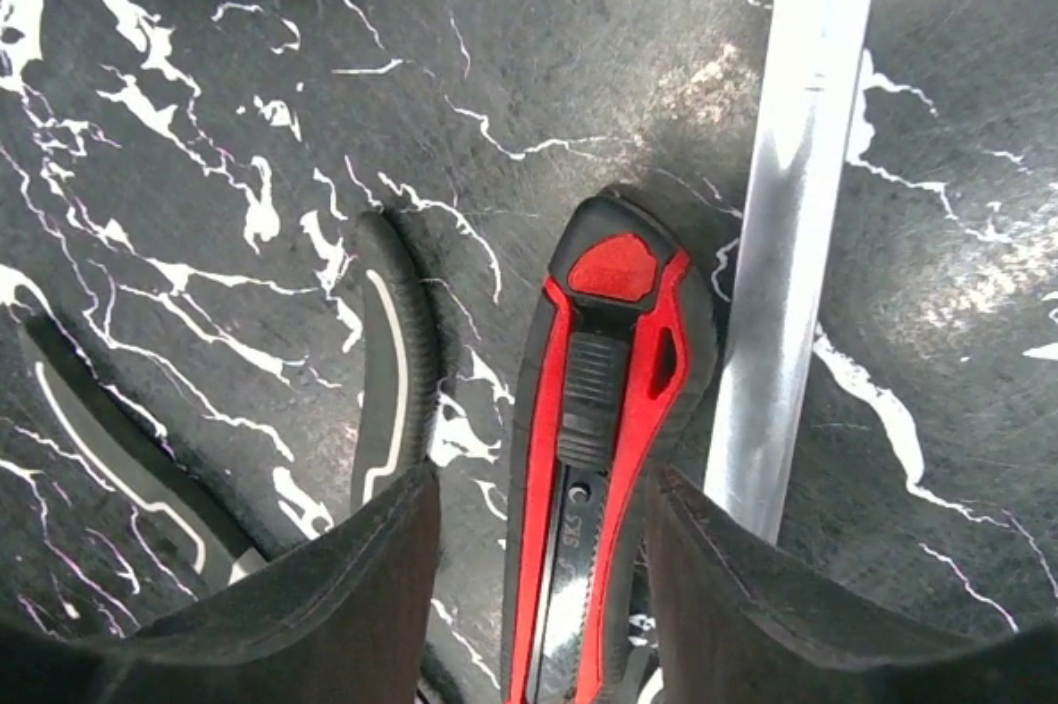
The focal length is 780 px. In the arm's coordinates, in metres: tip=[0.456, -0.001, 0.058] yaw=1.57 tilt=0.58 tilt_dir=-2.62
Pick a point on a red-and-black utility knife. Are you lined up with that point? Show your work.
Red-and-black utility knife: pixel (619, 356)
Spot straight below the gripper: (572, 433)
Gap right in the image ≈ 0.010 m
Gap up in the image ≈ 0.018 m
Image right, in the arm's axes = (cos(yaw), sin(yaw)) = (cos(1.57), sin(1.57)) = (0.001, 1.000)
Image up, in the arm's axes = (-sin(yaw), cos(yaw)) = (-1.000, 0.001)
Move = gap right × image right + gap up × image up = 0.010 × (0.001, 1.000) + 0.018 × (-1.000, 0.001) = (-0.018, 0.010) m
Goal = tip + move = (0.456, -0.001) + (-0.018, 0.010) = (0.438, 0.009) m
Length of the move = √((-0.018)² + 0.010²) = 0.021 m
Lined up (within 0.02 m)? 0.021 ≥ 0.02, so no
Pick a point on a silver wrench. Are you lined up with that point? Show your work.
Silver wrench: pixel (797, 238)
Spot straight below the gripper: (572, 433)
Gap right in the image ≈ 0.043 m
Gap up in the image ≈ 0.042 m
Image right, in the arm's axes = (cos(yaw), sin(yaw)) = (cos(1.57), sin(1.57)) = (0.001, 1.000)
Image up, in the arm's axes = (-sin(yaw), cos(yaw)) = (-1.000, 0.001)
Move = gap right × image right + gap up × image up = 0.043 × (0.001, 1.000) + 0.042 × (-1.000, 0.001) = (-0.042, 0.043) m
Goal = tip + move = (0.456, -0.001) + (-0.042, 0.043) = (0.414, 0.042) m
Length of the move = √((-0.042)² + 0.043²) = 0.060 m
Lined up (within 0.02 m)? 0.060 ≥ 0.02, so no
